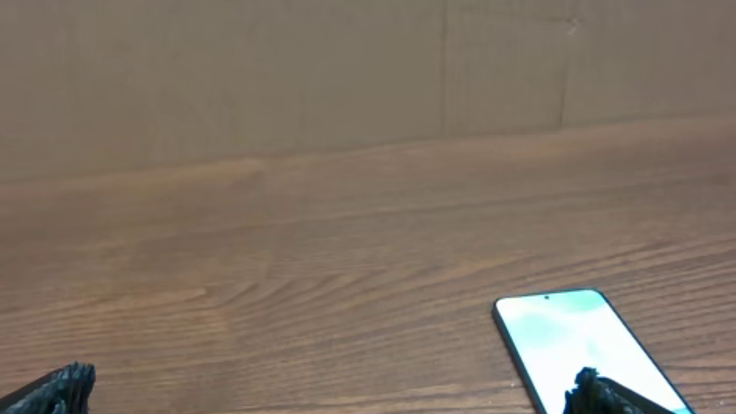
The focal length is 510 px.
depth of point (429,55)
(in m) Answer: about 0.576 m
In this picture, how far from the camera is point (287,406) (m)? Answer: about 0.293 m
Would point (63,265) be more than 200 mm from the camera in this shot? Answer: yes
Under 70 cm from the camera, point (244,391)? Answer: yes
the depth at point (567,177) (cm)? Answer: about 51.9 cm
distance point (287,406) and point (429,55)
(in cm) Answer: about 41.8 cm
